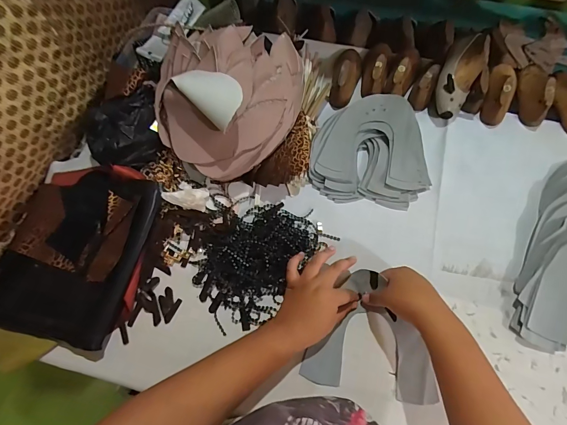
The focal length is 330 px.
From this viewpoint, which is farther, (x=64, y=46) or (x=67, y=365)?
(x=64, y=46)

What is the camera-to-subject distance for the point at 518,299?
17.82 inches

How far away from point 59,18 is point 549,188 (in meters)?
0.788

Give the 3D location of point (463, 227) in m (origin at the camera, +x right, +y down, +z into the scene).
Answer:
(0.280, 0.024, 0.508)

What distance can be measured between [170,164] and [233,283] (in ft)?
0.742

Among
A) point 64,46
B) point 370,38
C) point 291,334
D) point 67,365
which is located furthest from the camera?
point 370,38

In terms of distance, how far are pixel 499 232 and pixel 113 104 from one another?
639mm

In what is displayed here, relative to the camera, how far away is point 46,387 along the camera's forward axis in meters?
0.733

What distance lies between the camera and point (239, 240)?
47.8 centimetres

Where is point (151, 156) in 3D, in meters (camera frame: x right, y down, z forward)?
(-0.216, -0.091, 0.534)

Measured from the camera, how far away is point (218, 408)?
1.085 ft

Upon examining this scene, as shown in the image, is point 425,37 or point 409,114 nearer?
point 409,114

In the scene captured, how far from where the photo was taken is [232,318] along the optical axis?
1.494 feet

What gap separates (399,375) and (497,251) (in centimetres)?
24.0

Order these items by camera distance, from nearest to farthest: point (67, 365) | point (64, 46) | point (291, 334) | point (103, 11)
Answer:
point (291, 334)
point (67, 365)
point (64, 46)
point (103, 11)

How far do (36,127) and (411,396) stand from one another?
2.151ft

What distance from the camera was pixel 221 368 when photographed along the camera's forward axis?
34.9 cm

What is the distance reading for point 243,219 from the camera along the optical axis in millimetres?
516

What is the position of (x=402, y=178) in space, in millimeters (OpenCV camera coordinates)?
(193, -56, 527)

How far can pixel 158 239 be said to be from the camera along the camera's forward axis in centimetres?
49.2

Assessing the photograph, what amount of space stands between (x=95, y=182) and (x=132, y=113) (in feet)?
0.432

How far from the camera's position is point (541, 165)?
1.801 feet

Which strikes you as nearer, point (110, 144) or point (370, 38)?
point (110, 144)
